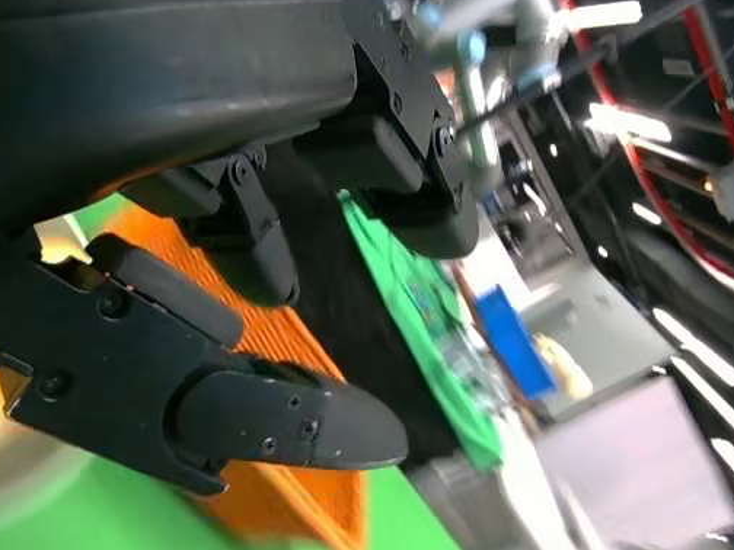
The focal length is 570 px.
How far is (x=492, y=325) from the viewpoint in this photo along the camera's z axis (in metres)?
1.190

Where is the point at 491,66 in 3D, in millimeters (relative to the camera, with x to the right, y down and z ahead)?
(398, -668, 1812)

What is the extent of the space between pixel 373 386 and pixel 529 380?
33.9 cm

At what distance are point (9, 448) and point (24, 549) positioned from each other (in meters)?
0.051

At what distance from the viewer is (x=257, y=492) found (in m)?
0.380

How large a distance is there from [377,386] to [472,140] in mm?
852

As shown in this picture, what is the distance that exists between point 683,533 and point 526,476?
247.3 cm

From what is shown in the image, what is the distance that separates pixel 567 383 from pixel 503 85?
1.001 meters

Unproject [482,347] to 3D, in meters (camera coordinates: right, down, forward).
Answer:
(0.240, 0.149, 1.191)

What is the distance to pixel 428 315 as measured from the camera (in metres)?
1.175

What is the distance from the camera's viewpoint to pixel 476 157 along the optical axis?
1.646 m

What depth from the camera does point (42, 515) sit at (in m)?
0.304

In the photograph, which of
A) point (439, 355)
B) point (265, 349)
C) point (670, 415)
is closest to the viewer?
point (265, 349)

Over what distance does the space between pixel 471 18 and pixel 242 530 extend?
1552 mm

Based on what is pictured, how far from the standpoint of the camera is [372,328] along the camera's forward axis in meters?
1.052

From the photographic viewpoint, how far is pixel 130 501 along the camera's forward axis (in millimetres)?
361

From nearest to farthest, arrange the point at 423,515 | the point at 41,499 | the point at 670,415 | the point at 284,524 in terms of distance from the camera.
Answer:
the point at 41,499, the point at 284,524, the point at 423,515, the point at 670,415

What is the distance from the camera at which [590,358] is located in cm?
153.8

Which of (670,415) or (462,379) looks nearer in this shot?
(462,379)

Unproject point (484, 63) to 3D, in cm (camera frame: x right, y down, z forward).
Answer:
(37.7, -68.1, 182.3)

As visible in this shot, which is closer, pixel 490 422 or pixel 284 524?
pixel 284 524

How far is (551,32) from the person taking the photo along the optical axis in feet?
5.461

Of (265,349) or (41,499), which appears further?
(265,349)
